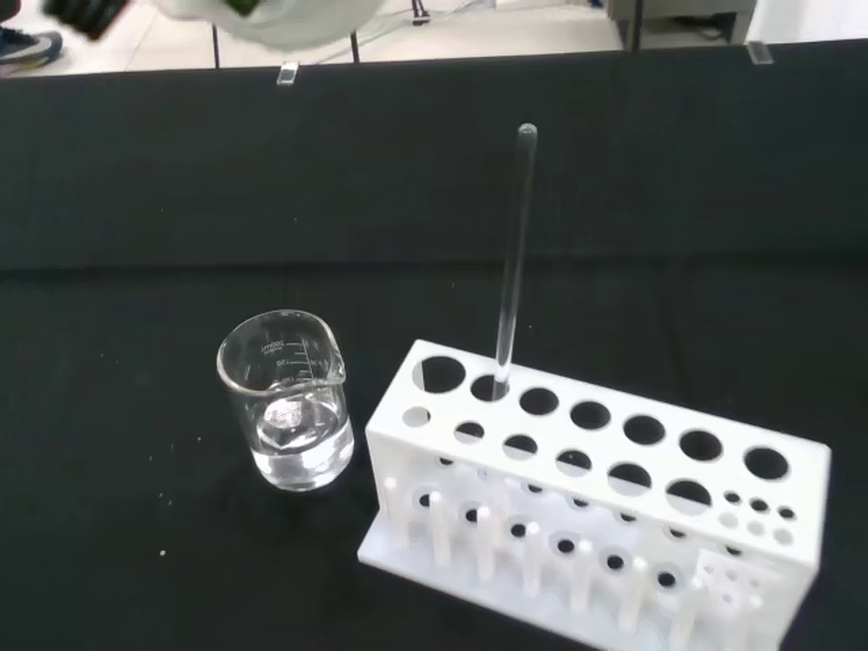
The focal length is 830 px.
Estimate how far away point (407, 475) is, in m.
0.464
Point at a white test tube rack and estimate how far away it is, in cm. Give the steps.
Position in the image: (682, 548)
Endpoints: (371, 458), (815, 573)
Span in pixels = sqrt((815 - 371)^2 + (573 - 458)^2) = 459 px
Physical span ≈ 22.7 cm
Depth = focal length * physical span / span in pixels = 830 * 22.7 / 459 = 41.0 cm
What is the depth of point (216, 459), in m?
0.544
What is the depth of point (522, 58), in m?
0.891
